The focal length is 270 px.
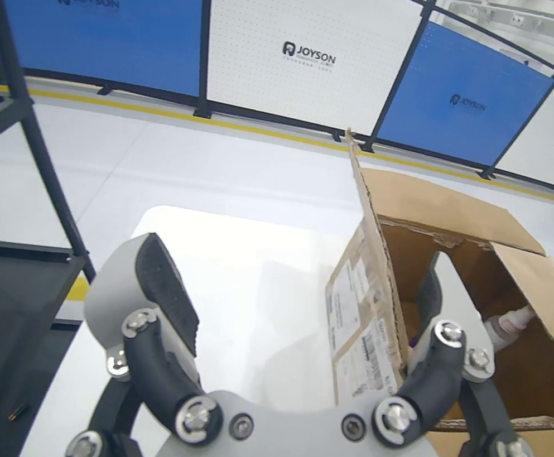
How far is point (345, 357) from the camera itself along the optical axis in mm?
303

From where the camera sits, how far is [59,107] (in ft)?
6.06

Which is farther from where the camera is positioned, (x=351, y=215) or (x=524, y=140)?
(x=524, y=140)

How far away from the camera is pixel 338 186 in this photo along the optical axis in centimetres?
187.7

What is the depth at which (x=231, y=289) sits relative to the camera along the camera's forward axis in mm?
401

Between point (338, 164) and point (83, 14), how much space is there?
6.637 ft

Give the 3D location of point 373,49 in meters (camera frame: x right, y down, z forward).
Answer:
(0.719, -1.343, 1.959)

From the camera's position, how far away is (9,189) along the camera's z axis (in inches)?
46.48

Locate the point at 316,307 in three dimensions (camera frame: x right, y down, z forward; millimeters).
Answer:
(62, 122, 406)

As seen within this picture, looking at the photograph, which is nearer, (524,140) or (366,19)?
(366,19)

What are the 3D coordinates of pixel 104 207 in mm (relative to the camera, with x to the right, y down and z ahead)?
(-802, -99, 1271)

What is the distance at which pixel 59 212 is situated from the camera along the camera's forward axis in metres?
0.52

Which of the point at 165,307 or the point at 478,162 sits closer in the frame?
the point at 165,307

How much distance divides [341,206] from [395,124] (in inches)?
46.96

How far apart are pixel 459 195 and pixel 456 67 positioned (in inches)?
90.41

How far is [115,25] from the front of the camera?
183.4 centimetres

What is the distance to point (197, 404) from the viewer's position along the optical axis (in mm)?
58

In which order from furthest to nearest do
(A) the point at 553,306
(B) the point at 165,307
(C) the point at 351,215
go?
(C) the point at 351,215 > (A) the point at 553,306 > (B) the point at 165,307

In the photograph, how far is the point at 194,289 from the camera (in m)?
0.39

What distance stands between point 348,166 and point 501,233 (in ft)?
6.11

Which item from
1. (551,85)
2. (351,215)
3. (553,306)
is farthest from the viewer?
(551,85)

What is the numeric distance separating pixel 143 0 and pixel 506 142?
3223mm

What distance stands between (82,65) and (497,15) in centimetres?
375.2
